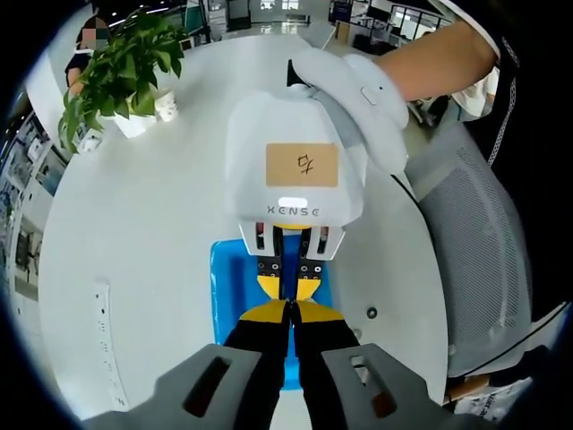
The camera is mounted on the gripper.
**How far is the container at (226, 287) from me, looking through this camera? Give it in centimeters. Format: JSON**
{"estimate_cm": 20.4}

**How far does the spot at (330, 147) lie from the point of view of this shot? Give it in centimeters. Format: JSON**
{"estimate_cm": 6.2}

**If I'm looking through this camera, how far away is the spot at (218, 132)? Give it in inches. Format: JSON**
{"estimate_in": 13.7}

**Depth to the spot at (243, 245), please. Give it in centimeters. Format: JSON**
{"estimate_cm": 20.1}

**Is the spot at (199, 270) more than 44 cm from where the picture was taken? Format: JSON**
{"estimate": false}

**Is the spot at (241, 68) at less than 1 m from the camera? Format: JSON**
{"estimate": true}

